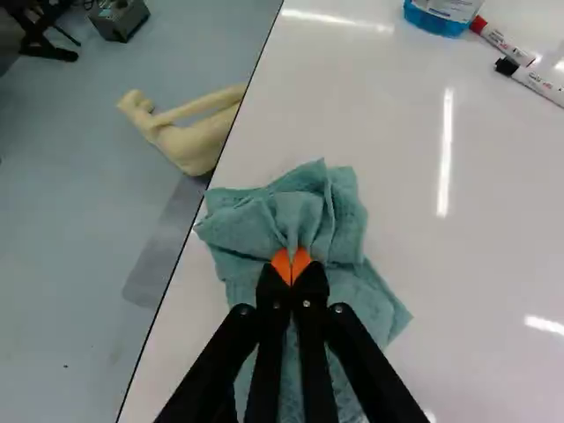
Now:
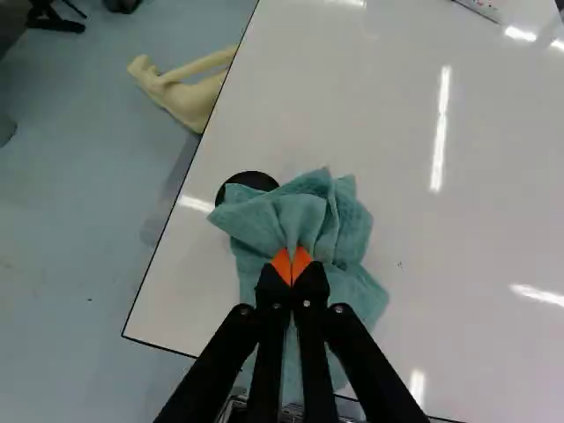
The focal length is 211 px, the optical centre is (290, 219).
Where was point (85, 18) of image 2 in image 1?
[79, 46]
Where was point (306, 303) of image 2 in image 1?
on the gripper
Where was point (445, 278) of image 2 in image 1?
out of view
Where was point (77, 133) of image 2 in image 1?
[63, 172]
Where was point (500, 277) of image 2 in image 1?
out of view
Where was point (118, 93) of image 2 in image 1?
[109, 129]
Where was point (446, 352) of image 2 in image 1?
out of view
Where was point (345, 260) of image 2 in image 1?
moved
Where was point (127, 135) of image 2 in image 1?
[115, 175]
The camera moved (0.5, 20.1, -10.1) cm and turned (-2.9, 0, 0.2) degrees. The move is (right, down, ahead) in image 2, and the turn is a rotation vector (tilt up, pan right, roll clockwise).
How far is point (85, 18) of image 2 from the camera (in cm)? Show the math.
In image 1: (79, 46)
Lens distortion: too large to triangulate
Depth ~ 153.0 cm
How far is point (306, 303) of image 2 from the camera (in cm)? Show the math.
In image 1: it moves with the camera, so can't triangulate
Depth ~ 12.6 cm
